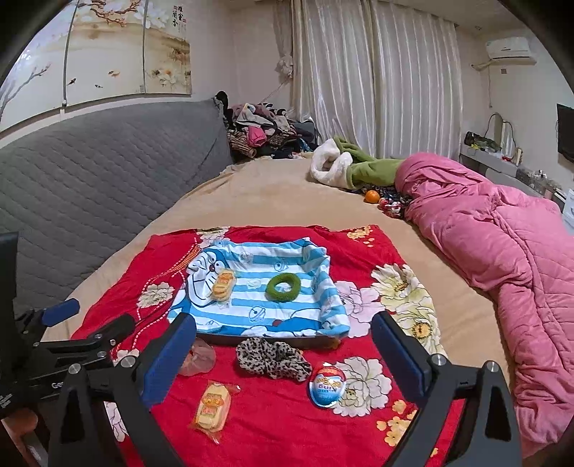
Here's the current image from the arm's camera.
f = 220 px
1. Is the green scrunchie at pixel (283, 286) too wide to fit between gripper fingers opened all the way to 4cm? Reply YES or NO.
YES
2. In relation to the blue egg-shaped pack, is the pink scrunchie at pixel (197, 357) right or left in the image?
left
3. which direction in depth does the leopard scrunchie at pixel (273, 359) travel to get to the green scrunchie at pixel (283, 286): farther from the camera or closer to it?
farther
